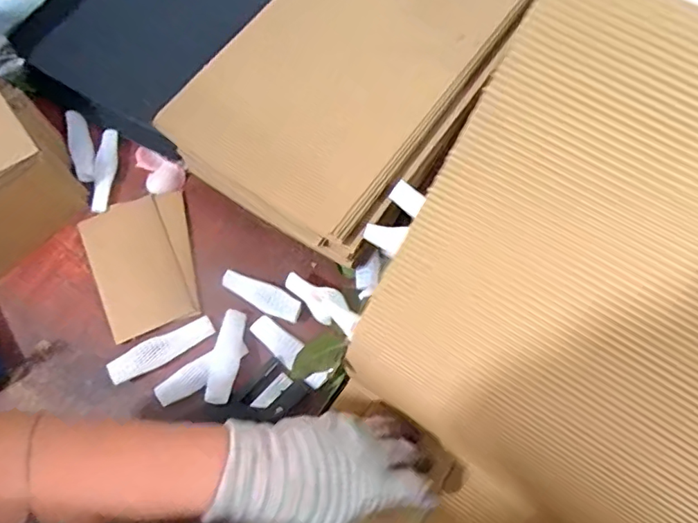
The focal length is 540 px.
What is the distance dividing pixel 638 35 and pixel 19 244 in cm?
55.8

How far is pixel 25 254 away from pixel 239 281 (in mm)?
228

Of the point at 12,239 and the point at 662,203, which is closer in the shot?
the point at 662,203

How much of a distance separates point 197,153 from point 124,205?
94 mm

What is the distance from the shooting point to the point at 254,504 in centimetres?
31.6

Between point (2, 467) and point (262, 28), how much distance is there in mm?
461

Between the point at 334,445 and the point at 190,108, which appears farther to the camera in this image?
the point at 190,108

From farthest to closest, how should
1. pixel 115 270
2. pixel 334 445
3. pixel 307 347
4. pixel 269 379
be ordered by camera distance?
pixel 115 270
pixel 269 379
pixel 307 347
pixel 334 445

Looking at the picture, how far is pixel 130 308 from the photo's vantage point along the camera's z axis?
0.524 meters

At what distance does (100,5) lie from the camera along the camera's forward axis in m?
0.638

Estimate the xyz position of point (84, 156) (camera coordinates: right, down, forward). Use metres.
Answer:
(-0.281, -0.112, 0.569)

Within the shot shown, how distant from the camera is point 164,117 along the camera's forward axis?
519mm

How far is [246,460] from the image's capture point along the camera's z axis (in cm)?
31.7

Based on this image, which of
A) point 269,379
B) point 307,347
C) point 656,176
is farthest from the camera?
point 269,379

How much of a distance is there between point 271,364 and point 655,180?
1.167 feet

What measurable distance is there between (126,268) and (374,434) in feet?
1.018

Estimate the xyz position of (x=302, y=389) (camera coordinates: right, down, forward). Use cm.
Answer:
(-4.3, 11.6, 48.7)

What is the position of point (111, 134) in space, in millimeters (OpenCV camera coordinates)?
(-255, -136, 576)

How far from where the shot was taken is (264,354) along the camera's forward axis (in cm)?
49.9

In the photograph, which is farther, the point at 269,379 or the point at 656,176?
the point at 269,379

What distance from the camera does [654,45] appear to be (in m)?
0.215

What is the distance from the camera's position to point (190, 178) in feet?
1.901

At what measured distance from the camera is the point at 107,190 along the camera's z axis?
1.839 ft
